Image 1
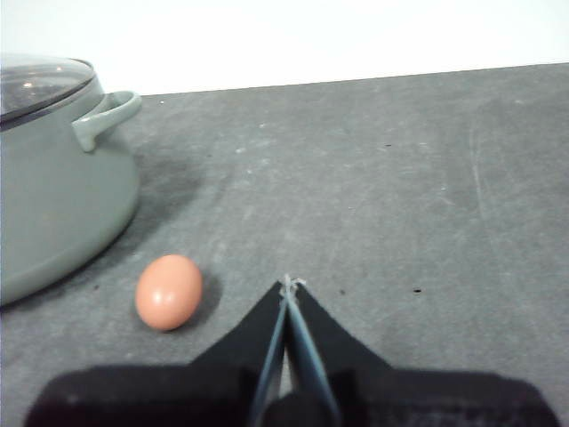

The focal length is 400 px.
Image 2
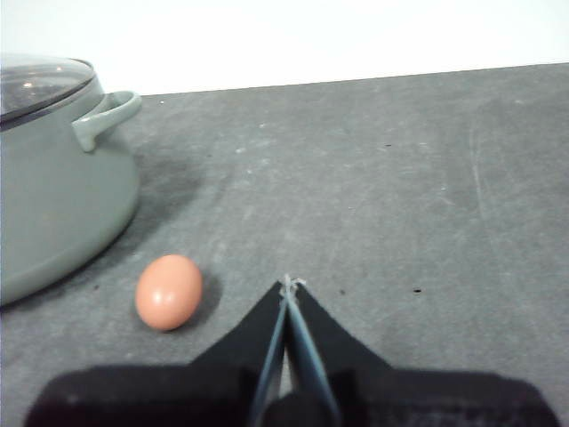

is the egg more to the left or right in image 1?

Left

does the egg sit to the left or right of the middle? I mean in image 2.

Left

